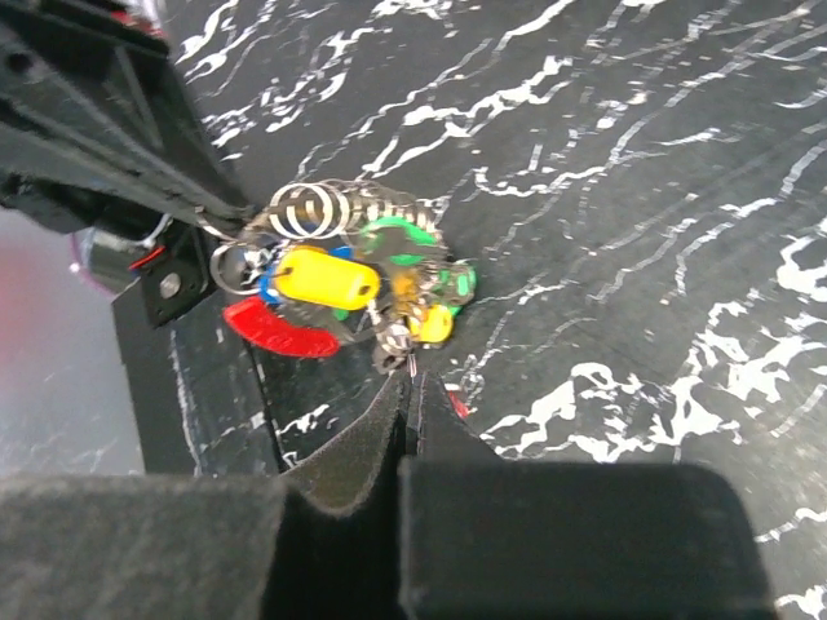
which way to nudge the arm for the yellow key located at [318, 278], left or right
left
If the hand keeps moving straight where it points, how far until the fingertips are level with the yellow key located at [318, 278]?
3.1 inches
